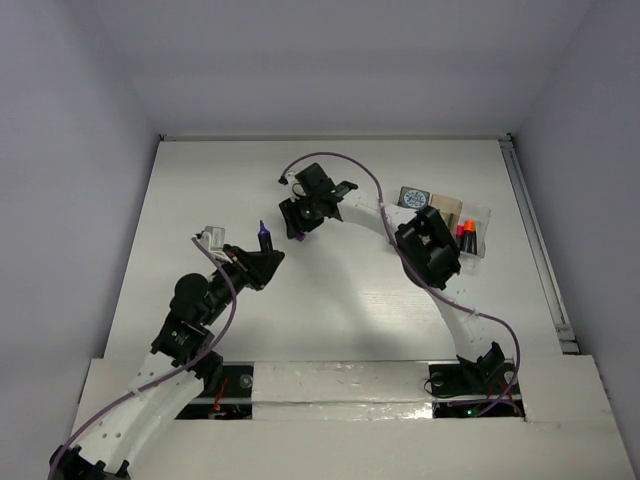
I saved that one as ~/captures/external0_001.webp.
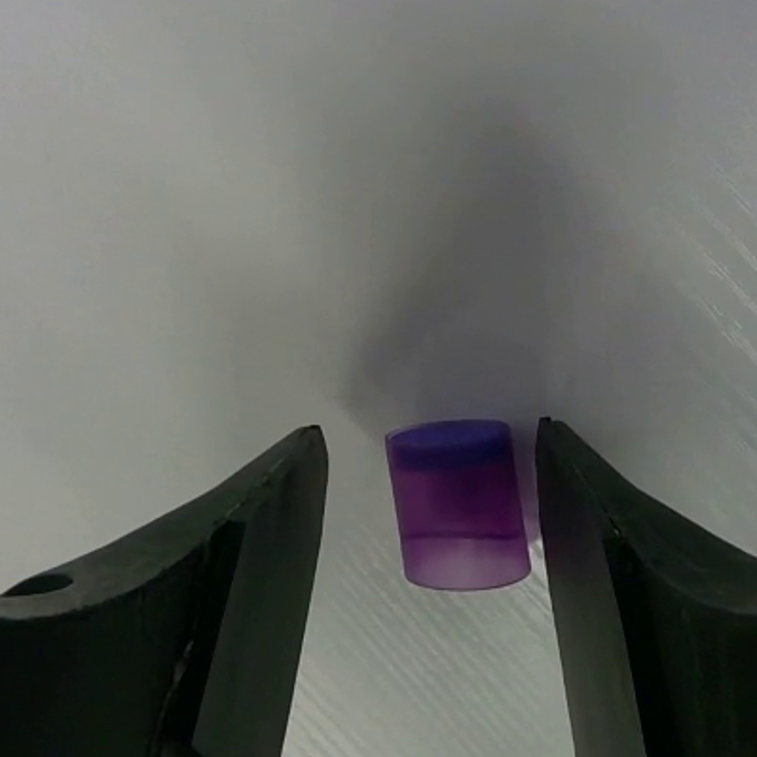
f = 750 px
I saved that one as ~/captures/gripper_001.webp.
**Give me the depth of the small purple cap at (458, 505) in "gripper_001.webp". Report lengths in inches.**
~5.6 inches

